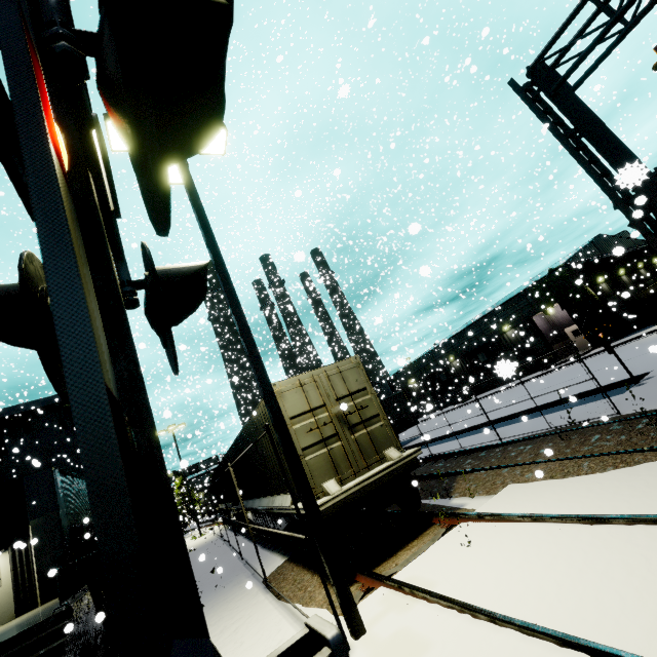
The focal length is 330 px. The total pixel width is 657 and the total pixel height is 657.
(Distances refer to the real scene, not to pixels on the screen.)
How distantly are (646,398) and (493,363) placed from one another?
104 ft

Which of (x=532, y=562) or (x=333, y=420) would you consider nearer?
(x=532, y=562)

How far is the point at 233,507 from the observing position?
1788cm

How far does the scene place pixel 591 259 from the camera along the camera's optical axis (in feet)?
92.4

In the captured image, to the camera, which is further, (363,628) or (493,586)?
(363,628)

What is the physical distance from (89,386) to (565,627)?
14.8 feet

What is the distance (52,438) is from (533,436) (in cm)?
3536

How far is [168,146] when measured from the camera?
1.15 meters

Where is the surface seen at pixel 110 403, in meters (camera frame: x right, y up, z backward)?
(-0.44, -0.15, -0.67)

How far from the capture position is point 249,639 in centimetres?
610

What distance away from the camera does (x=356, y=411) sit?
8047 mm

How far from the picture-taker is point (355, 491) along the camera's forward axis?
6707 mm

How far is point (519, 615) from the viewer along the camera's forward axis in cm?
344

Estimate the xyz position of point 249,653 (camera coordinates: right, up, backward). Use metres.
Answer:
(-1.34, -5.52, -5.59)

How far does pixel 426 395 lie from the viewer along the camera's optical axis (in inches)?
1949

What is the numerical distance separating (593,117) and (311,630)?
37.1 ft

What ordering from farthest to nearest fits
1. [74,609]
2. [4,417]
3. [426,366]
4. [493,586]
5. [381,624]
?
[426,366] > [4,417] > [74,609] > [381,624] > [493,586]

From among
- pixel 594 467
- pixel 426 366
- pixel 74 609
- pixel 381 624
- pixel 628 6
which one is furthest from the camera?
pixel 426 366

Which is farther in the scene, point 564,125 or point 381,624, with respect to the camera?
point 564,125

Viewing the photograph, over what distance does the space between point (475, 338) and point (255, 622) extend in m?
38.9

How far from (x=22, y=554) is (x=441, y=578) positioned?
1717 centimetres

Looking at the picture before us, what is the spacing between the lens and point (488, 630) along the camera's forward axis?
3.45 meters

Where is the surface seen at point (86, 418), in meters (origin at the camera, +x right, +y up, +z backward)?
(-0.46, -0.17, -0.63)
